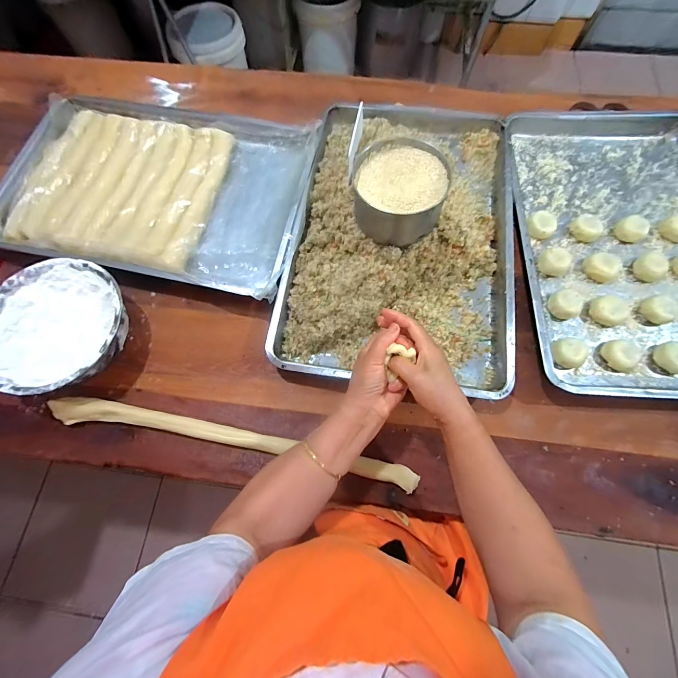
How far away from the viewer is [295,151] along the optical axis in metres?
0.661

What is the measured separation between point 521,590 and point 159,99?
111.8 cm

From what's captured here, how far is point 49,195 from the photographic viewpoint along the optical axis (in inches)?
25.63

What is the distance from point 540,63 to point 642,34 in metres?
0.458

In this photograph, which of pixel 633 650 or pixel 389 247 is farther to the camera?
pixel 633 650

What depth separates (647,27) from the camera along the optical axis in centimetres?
164.9

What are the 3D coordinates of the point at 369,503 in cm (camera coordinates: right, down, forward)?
(4.7, 25.2, 49.7)

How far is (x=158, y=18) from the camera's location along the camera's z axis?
3.884 ft

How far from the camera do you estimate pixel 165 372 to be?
565 millimetres

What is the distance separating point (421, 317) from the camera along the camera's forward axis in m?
0.553

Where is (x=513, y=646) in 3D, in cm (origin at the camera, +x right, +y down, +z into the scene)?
(14.8, 26.1, 27.4)

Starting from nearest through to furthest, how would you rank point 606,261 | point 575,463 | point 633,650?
1. point 575,463
2. point 606,261
3. point 633,650

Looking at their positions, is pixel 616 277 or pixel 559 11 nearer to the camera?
pixel 616 277

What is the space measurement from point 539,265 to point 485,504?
449 millimetres

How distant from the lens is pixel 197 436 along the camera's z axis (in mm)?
518

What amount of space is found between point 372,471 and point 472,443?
0.181 meters

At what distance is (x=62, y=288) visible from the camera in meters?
0.558

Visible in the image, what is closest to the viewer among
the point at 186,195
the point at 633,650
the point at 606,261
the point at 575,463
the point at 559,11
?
the point at 575,463

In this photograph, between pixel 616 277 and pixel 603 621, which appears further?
pixel 603 621

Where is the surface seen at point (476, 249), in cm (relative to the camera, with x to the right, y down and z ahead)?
(24.5, -16.0, 57.5)

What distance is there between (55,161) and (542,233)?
990 millimetres

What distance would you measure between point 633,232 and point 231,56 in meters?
1.611

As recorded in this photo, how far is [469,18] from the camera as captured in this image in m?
1.562
